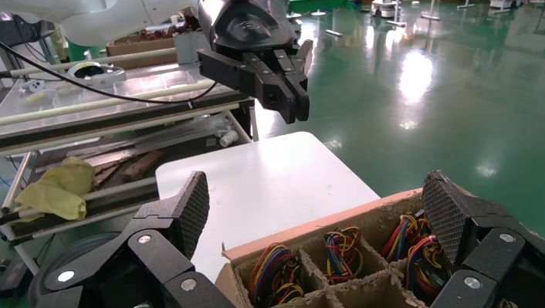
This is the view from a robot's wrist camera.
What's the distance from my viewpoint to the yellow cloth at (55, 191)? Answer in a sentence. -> The distance between the lens and the yellow cloth at (55, 191) is 134.3cm.
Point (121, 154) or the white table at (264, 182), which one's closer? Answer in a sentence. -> Of the white table at (264, 182) and point (121, 154), the shallower in depth is the white table at (264, 182).
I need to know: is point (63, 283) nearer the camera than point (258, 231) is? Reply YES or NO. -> YES
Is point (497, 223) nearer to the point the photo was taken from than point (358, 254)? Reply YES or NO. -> YES
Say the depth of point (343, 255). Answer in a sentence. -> Seen from the camera, point (343, 255) lies at a depth of 46.6cm.
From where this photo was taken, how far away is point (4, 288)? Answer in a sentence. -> The depth at point (4, 288) is 150.8cm.
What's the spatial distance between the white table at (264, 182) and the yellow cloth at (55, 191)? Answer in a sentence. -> A string stretched from the white table at (264, 182) to the yellow cloth at (55, 191) would measure 87.1cm.
